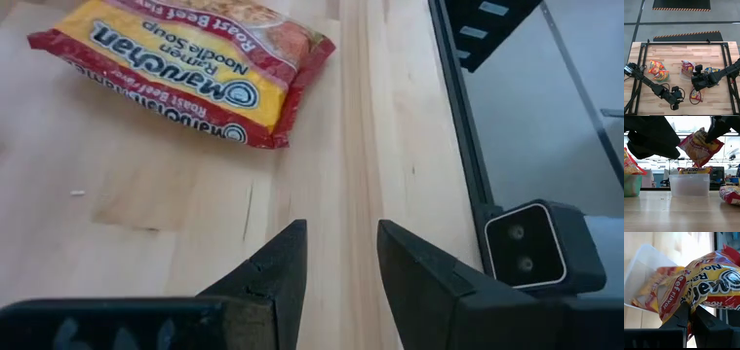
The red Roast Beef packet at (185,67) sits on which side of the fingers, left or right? left
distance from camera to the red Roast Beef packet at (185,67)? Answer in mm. 186mm
